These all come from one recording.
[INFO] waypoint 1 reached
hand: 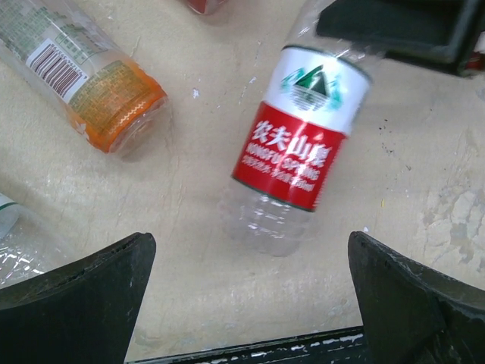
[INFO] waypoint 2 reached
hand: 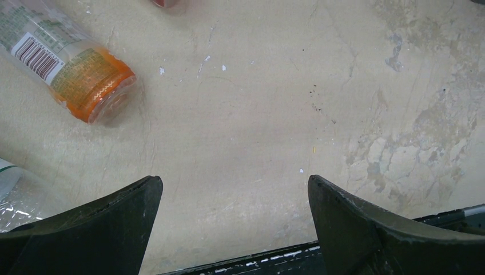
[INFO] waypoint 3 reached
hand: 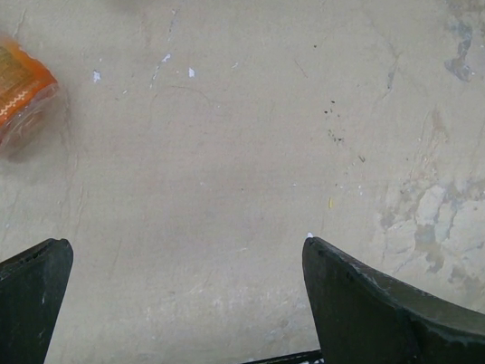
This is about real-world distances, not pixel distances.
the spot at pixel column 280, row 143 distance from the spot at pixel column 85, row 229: 0.167 meters
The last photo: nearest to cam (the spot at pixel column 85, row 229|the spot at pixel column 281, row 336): the spot at pixel column 85, row 229
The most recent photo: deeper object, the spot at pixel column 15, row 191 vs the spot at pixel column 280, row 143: the spot at pixel column 280, row 143
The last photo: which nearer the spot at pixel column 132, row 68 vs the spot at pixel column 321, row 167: the spot at pixel column 132, row 68
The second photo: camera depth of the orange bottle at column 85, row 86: 0.195 meters
